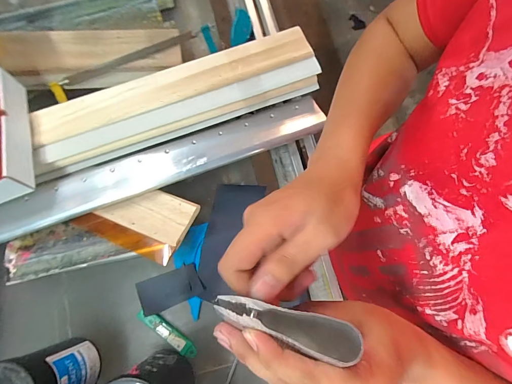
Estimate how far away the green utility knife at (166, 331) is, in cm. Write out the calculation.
Opposite edges: (140, 309), (196, 355)
Actual size across the line of sight ≈ 12.9 cm
Size in the image = √((196 - 140)² + (355 - 309)²) = 72 px
Focal length ≈ 290 px
Distance from the camera = focal length · actual size / size in the image = 290 · 12.9 / 72 = 52.0 cm
